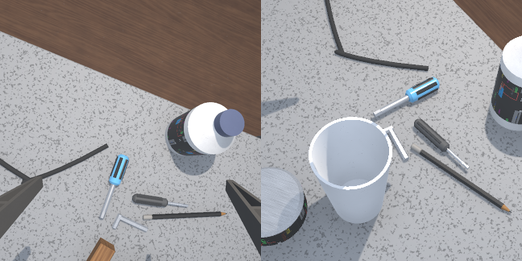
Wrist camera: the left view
camera-to-bottle near (x=204, y=130) distance (cm):
27.4
depth reading for the block near (x=102, y=251) (cm):
32.6
direct distance the screwdriver near (x=115, y=179)–the bottle near (x=204, y=130) (cm):
15.2
the hex key near (x=128, y=222) distance from viewpoint (cm):
35.7
the surface at (x=82, y=7) observed depth (cm):
107.9
distance from camera to the screwdriver near (x=115, y=179) (cm):
35.1
deeper of the surface at (x=3, y=56) and the surface at (x=191, y=139):
surface at (x=3, y=56)
dist the block near (x=102, y=251) to the hex key near (x=128, y=222) (cm):
5.4
